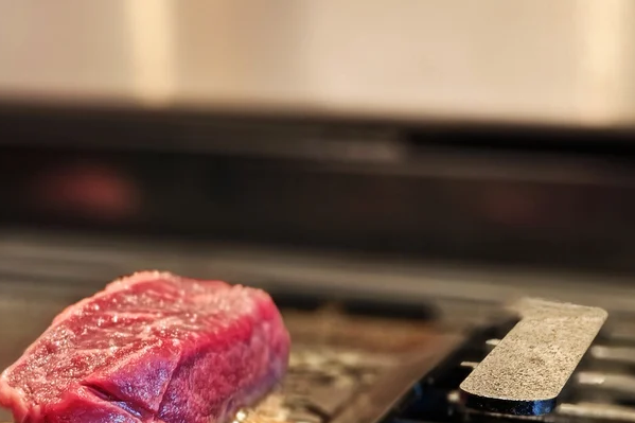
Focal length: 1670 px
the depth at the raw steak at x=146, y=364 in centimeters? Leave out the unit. 48.6
